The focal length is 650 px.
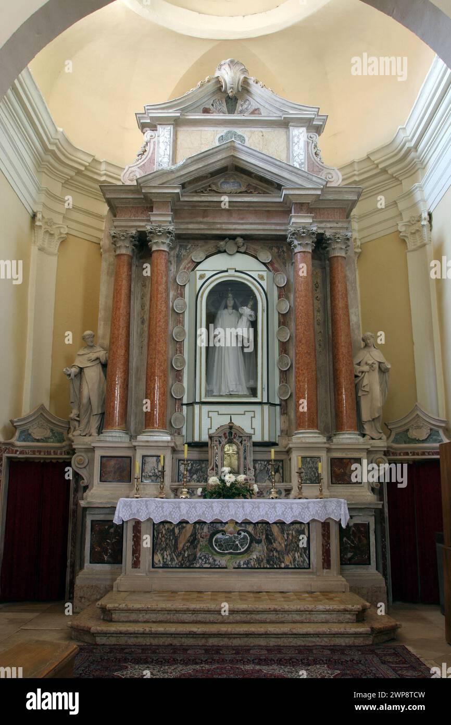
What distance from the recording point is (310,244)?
998 cm

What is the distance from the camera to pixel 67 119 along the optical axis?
39.9 feet

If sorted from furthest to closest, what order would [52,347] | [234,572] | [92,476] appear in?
[52,347]
[92,476]
[234,572]

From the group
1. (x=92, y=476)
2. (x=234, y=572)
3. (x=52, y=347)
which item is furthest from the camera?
(x=52, y=347)

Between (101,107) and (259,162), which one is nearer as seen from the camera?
(259,162)

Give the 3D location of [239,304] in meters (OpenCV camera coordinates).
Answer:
(0.22, -0.92, 10.38)

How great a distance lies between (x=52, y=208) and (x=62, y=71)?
2690 millimetres

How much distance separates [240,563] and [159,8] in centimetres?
1051

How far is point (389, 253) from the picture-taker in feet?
38.5

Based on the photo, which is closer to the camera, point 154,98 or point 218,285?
point 218,285

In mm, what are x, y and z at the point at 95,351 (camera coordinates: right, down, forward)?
(-1996, -171, 9961)

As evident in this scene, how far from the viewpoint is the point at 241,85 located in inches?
422

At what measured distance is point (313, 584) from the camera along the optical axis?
7.67 m

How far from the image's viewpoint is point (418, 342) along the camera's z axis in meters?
11.0

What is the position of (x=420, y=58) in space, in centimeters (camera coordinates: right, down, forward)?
(334, -522, 1120)

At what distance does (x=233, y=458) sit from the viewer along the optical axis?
9.02 metres

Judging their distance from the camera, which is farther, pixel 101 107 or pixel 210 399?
pixel 101 107

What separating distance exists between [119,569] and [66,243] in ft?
19.5

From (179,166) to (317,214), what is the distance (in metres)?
2.29

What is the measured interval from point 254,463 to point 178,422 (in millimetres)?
1287

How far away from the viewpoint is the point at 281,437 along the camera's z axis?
9766 millimetres

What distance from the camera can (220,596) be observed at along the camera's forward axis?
7.36 meters

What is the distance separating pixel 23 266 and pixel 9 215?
102cm
